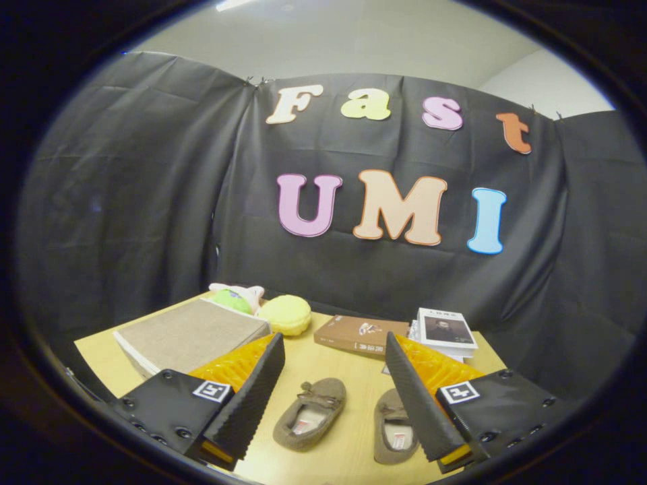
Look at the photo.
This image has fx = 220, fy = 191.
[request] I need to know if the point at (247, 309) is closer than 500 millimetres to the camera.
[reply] no
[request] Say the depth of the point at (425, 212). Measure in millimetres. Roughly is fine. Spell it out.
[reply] eight hundred twelve millimetres
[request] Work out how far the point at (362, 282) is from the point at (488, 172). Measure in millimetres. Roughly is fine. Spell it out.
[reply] seven hundred ninety-six millimetres
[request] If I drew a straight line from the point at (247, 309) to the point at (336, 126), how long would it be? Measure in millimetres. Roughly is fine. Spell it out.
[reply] nine hundred fifty-one millimetres
